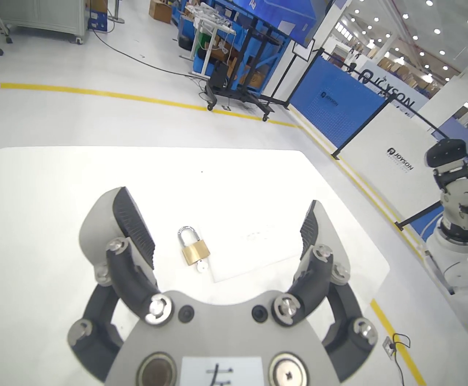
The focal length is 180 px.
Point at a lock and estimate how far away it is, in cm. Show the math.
Pixel: (194, 252)
Opposite edges: (182, 226), (204, 270)
Size in pixels = sqrt((204 - 182)**2 + (270 - 226)**2) = 49 px
Real size ~ 9.5 cm
Distance = focal length * real size / size in pixels = 180 * 9.5 / 49 = 34.9 cm
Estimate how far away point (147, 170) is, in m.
0.398
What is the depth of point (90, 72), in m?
1.611
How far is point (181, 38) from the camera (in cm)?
289.7
